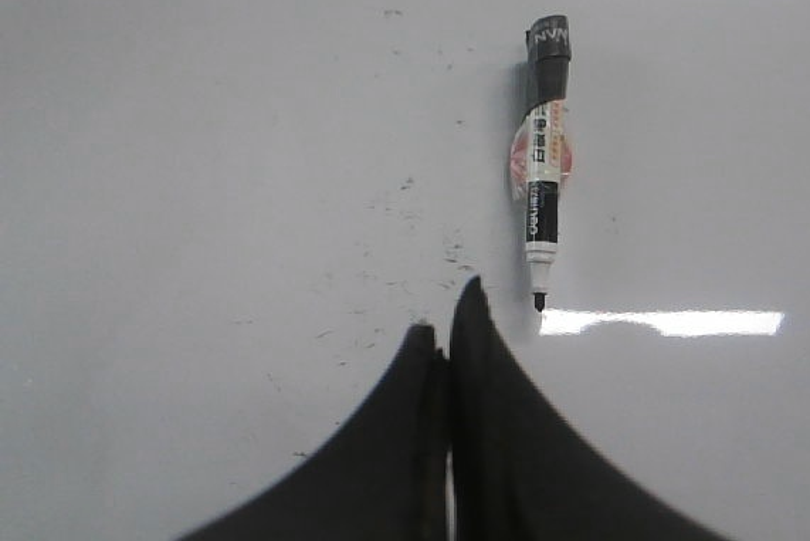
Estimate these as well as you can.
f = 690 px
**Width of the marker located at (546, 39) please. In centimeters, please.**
About 1.5 centimeters

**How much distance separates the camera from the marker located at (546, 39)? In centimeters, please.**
About 32.4 centimeters

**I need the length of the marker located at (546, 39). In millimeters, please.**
About 137 millimeters

